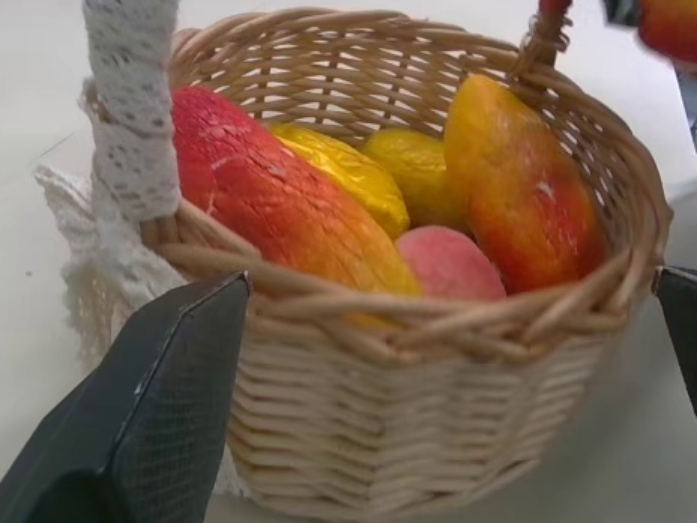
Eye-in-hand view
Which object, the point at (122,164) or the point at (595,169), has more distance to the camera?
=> point at (595,169)
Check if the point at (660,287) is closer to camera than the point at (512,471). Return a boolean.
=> true
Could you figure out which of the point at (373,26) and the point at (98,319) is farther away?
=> point at (373,26)
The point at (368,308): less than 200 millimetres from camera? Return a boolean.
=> true
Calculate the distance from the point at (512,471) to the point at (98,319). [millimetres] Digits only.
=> 124
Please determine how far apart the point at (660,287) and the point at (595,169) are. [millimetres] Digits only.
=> 140
